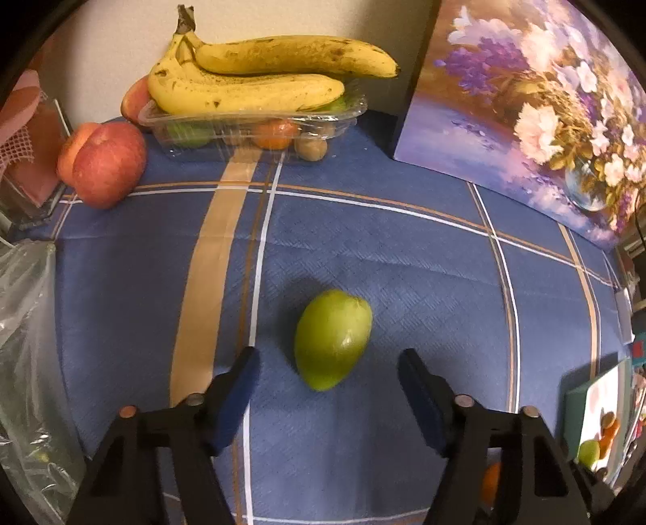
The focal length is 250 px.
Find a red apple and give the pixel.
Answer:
(107, 163)

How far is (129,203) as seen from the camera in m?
0.15

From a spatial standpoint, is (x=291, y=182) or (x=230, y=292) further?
(x=291, y=182)

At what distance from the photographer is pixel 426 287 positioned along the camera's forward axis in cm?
15.7

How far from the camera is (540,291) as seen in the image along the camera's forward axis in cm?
17.7

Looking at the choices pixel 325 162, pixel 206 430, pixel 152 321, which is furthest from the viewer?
pixel 325 162

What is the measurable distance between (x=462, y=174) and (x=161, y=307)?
0.928ft

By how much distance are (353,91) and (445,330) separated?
0.20 meters

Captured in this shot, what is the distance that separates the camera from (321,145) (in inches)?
6.97

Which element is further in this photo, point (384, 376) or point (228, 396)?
point (384, 376)

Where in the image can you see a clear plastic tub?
(250, 120)

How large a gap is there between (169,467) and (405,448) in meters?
0.14

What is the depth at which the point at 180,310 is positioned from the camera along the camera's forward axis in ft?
0.42

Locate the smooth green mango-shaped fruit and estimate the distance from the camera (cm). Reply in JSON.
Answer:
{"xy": [332, 339], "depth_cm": 10.7}

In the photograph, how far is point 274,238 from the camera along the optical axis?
15.4cm

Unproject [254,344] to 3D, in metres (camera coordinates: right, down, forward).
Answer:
(-0.039, 0.033, 0.128)

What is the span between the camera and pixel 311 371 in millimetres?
109

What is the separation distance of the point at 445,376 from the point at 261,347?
11.4cm

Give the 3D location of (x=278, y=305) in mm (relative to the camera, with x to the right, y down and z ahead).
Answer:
(-27, 12, 138)

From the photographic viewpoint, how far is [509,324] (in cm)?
15.8
